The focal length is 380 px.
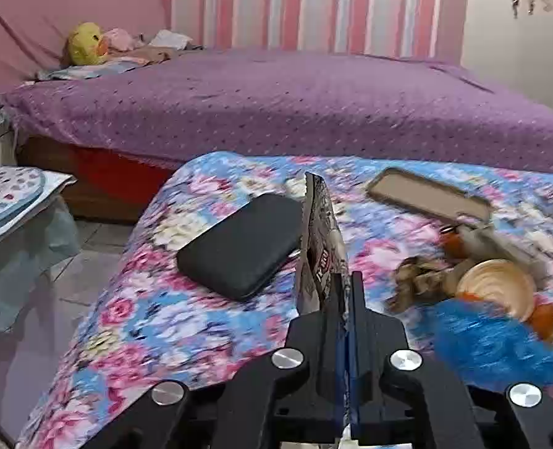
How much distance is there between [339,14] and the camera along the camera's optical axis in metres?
2.560

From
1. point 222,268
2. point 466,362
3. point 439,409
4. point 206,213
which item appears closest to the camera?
point 439,409

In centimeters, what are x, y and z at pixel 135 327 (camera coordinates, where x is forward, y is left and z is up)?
(26.2, 10.6, -7.6)

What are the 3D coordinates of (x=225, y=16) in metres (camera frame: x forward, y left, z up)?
(2.658, 0.459, 1.598)

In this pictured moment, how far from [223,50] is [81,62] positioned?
116.4 centimetres

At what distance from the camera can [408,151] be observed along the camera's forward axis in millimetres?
1019

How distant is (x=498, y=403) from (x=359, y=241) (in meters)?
0.307

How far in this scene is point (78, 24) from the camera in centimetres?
161.3

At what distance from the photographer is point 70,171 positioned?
1183 millimetres

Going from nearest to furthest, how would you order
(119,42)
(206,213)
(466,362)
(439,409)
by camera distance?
(439,409) → (466,362) → (206,213) → (119,42)

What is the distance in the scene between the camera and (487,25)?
1.922 m

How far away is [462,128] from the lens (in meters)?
0.971

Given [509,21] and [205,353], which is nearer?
[205,353]

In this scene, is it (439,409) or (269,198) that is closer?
(439,409)

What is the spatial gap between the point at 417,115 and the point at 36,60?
1588mm

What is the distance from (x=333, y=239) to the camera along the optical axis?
132mm

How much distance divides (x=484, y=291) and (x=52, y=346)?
2.484 ft

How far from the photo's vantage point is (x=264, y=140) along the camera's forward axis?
1.054 m

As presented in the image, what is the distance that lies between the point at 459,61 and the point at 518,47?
451 millimetres

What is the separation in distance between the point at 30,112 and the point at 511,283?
4.615 ft

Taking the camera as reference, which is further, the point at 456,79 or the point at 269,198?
the point at 456,79

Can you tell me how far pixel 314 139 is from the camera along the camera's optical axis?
1.036m

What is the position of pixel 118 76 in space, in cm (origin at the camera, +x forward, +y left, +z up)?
(135.4, 65.4, 56.2)
